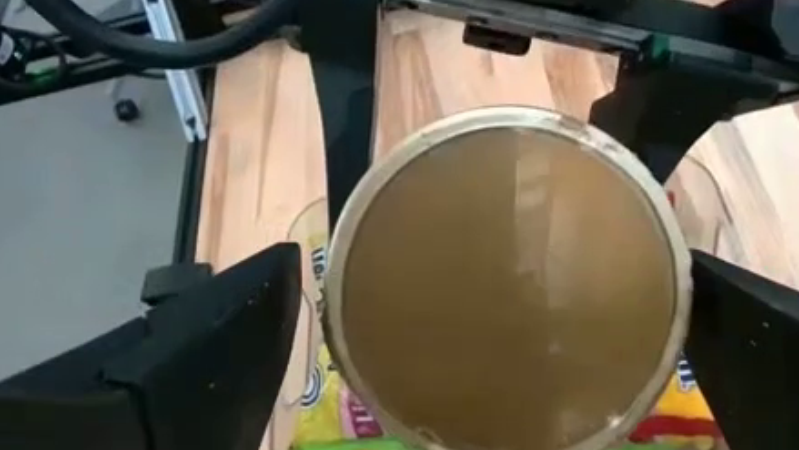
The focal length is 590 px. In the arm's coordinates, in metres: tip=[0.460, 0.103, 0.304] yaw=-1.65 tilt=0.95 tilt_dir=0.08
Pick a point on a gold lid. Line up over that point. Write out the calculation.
Gold lid: pixel (508, 283)
Going straight down, the gripper lands at: (490, 270)
Offset right in the image ≈ 0.004 m
Offset up in the image ≈ -0.008 m
Image right, in the arm's axes = (cos(yaw), sin(yaw)) = (cos(-1.65), sin(-1.65)) = (-0.079, -0.997)
Image up, in the arm's axes = (-sin(yaw), cos(yaw)) = (0.997, -0.079)
Move = offset right × image right + offset up × image up = 0.004 × (-0.079, -0.997) + (-0.008) × (0.997, -0.079) = (-0.008, -0.003) m
Target = tip + move = (0.460, 0.103) + (-0.008, -0.003) = (0.452, 0.100) m
Distance to move = √((-0.008)² + (-0.003)²) = 0.009 m
Already lined up (within 0.02 m)? 0.009 < 0.02, so yes
